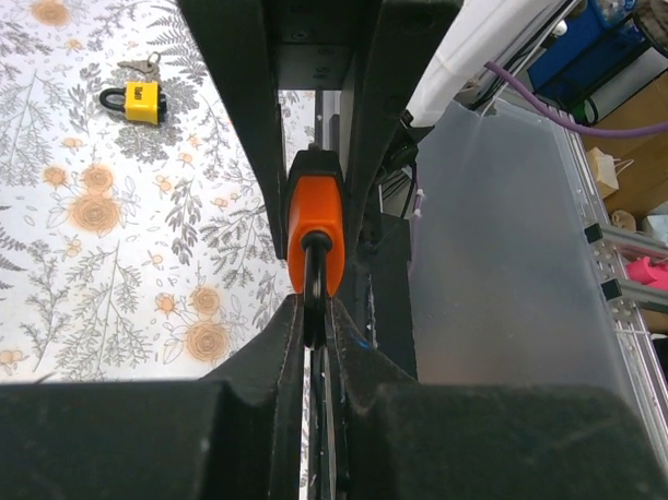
Camera-wise, the spot at [620, 389] or the spot at [110, 292], which is closer?
Answer:
spot at [110, 292]
Work out how far the spot at [351, 87] is from the camera's viewpoint. I need it in mm. Just the number.
Answer:
156
Could you estimate how far the spot at [328, 134] is from the camera, in mm? Just the number.
Answer:
606
What depth does the camera see the spot at [484, 328] at, in mm? Just the number.
Answer:
573
How far do you reckon the spot at [484, 328] is from the spot at [565, 183], in mm? Just the number.
Answer:
405
